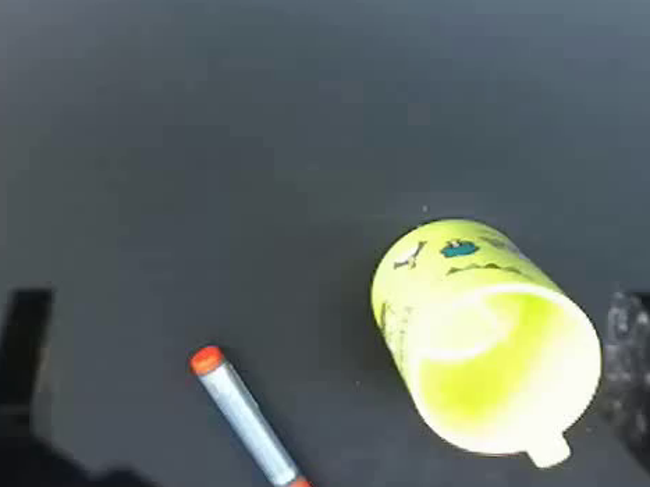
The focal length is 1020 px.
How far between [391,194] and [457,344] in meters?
0.088

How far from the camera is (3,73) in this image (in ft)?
1.640

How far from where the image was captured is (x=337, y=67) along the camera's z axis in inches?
20.79

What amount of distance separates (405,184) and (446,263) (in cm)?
6.1

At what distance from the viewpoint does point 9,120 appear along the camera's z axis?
50.9 cm

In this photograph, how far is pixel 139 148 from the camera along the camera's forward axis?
52.6cm

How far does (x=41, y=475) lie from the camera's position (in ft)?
0.331

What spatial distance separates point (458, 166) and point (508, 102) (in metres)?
0.041

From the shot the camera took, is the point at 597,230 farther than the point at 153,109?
Yes

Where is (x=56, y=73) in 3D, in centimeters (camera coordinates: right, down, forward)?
(-13.7, -8.7, 50.5)

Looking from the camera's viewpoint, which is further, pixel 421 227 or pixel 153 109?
pixel 421 227

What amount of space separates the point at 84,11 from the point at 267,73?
0.099 m

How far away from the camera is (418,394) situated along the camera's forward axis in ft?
1.615

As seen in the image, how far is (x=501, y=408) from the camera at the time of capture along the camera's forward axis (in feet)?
1.744

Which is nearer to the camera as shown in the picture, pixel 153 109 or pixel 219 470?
pixel 153 109

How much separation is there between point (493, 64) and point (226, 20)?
0.139 m

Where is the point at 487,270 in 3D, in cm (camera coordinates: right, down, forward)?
(7.3, 1.2, 49.6)

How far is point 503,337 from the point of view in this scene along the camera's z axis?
565 mm

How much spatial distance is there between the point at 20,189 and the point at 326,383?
20.4cm

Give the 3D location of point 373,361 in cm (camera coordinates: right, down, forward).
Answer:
(2.5, 6.6, 58.8)

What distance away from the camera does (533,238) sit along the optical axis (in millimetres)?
578
